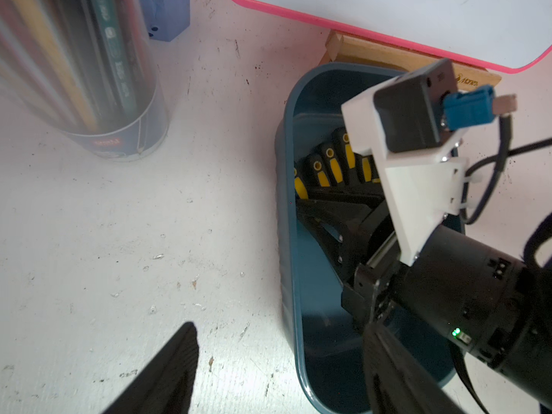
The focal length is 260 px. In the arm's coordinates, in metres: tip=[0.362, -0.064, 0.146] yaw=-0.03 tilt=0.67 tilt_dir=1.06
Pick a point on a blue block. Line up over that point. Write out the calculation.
Blue block: at (163, 2)
Where the gripper would land: (226, 273)
Offset right in the image: about -0.054 m
Offset up in the image: about 0.181 m
Image right, in the arm's axes = (cos(yaw), sin(yaw)) = (cos(-0.03), sin(-0.03)) = (1.000, -0.030)
Image up, in the arm's axes = (-sin(yaw), cos(yaw)) = (0.030, 1.000)
Move = offset right * image right + offset up * image up = -0.054 * (1.000, -0.030) + 0.181 * (0.030, 1.000) = (-0.049, 0.183) m
Goal = tip + move = (0.362, -0.064) + (-0.049, 0.183) = (0.313, 0.119) m
Distance to move = sqrt((-0.049)^2 + 0.183^2) = 0.189 m
Lined up before the move (within 0.02 m)? 0.189 >= 0.02, so no
